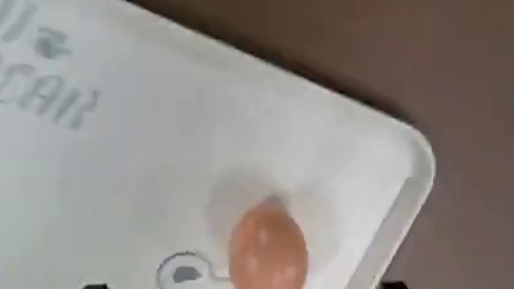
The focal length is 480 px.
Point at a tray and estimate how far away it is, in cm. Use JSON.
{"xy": [73, 139], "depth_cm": 24.1}
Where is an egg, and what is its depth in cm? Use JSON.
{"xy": [267, 247], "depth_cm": 24.0}
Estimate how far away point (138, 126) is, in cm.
24.4
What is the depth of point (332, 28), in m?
0.24
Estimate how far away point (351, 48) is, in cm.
24.9
